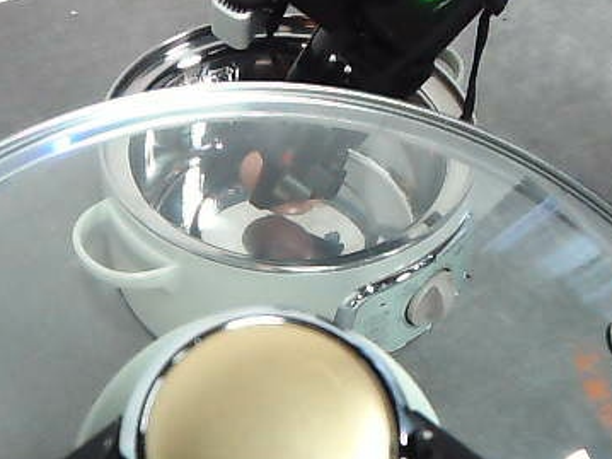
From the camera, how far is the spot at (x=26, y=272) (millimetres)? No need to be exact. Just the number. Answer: 567
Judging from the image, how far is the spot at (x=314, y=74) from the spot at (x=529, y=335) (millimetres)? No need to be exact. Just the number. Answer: 266
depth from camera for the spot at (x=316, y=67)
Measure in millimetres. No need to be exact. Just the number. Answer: 399
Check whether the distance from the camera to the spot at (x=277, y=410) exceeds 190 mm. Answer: No
